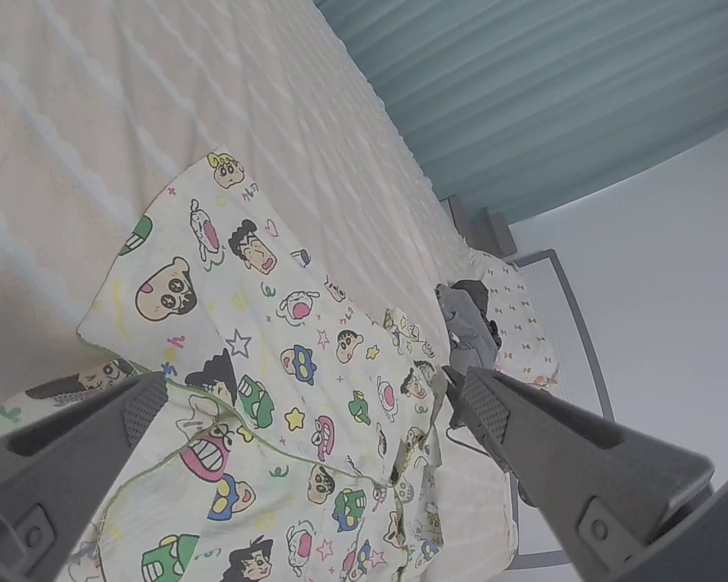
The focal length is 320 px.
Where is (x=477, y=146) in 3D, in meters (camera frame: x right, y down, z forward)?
(0.624, -0.730, 1.537)

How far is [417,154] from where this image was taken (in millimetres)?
1587

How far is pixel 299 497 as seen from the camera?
0.909ft

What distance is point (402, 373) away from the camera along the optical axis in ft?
1.702

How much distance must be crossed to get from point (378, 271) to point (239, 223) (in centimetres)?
32.4

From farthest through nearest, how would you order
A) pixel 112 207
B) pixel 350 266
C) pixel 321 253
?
pixel 350 266
pixel 321 253
pixel 112 207

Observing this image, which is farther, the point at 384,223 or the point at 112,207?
the point at 384,223

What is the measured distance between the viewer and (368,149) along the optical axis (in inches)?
29.35

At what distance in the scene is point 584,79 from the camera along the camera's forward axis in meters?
1.163

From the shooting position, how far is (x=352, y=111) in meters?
0.748

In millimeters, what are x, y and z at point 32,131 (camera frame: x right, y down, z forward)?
(-230, -98, 127)

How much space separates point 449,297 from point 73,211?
2.847 feet

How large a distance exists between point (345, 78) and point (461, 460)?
1061 millimetres

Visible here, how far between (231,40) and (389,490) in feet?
2.217

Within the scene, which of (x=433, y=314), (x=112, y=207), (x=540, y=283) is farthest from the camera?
(x=540, y=283)

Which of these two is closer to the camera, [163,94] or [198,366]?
[198,366]

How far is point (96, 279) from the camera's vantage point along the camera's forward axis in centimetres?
16.7

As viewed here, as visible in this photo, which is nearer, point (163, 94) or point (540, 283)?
point (163, 94)

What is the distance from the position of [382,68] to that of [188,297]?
1.399 metres

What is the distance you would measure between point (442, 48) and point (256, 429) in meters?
1.495

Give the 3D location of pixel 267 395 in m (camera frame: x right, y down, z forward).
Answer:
(-0.085, 0.098, 0.285)

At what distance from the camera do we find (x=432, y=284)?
863 mm

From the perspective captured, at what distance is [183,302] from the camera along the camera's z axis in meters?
0.215
